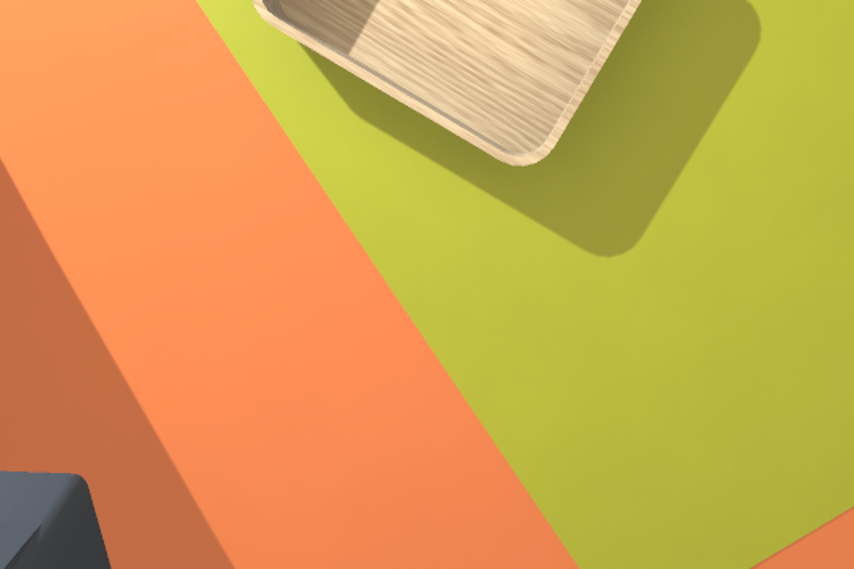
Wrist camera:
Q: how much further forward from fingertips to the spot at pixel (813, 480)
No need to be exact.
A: 24 centimeters
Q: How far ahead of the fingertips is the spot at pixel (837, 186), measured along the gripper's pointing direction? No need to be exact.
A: 29 centimeters
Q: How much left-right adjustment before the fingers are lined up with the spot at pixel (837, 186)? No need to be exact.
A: 13 centimeters right
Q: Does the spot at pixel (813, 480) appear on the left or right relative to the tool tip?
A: right
